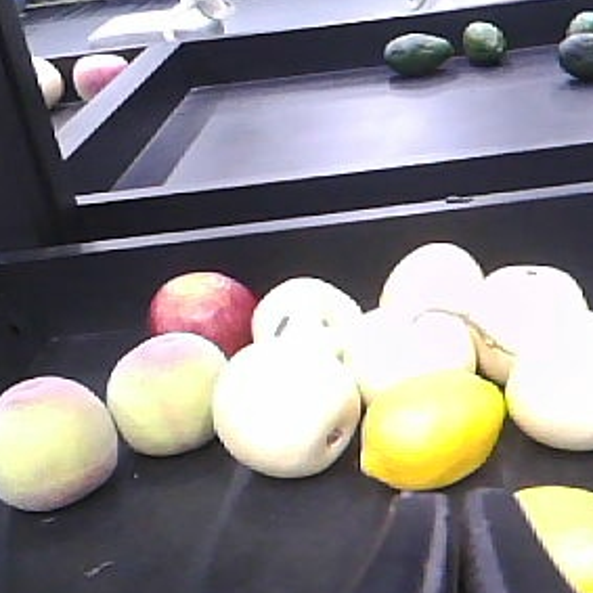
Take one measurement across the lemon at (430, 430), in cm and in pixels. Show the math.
Actual size ≈ 8.0 cm
Edges: (363, 430), (501, 430)
Size in pixels = 501 − 363 = 138 px
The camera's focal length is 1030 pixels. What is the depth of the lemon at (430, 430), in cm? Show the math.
Depth = focal length × actual size / size in pixels = 1030 × 8.0 / 138 = 59.7 cm
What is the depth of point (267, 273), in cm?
83.2
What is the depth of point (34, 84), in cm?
86.7
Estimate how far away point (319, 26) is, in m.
1.574
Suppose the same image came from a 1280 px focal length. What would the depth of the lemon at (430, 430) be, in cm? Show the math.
Depth = focal length × actual size / size in pixels = 1280 × 8.0 / 138 = 74.2 cm
